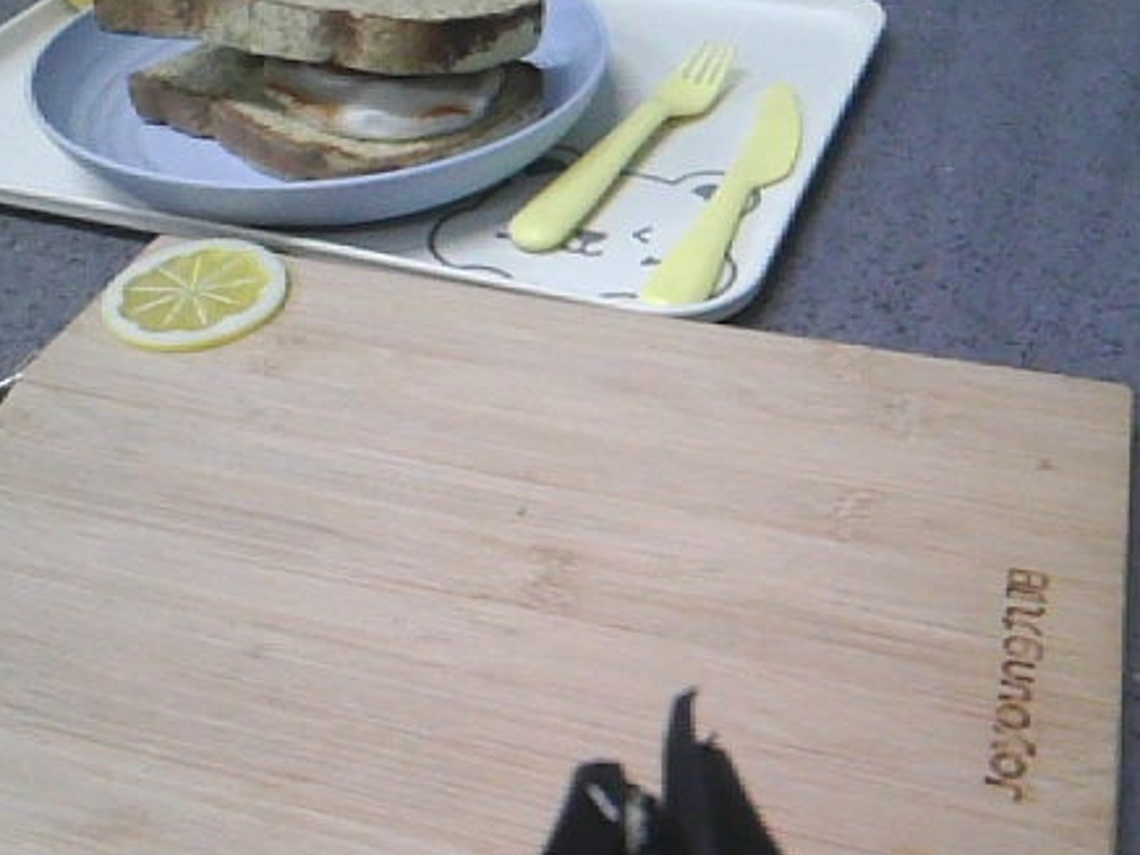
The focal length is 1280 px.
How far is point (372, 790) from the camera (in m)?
0.290
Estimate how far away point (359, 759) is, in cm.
29.7
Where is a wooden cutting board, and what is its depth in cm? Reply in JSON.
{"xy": [207, 702], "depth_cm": 30.9}
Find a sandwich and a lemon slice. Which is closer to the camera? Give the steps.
Sandwich: at (330, 69), depth ≈ 48.1 cm
Lemon slice: at (197, 296), depth ≈ 42.2 cm
Depths: 42.2 < 48.1
Closer: lemon slice
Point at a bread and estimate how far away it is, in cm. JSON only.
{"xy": [369, 16], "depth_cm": 44.3}
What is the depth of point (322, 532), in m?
0.349
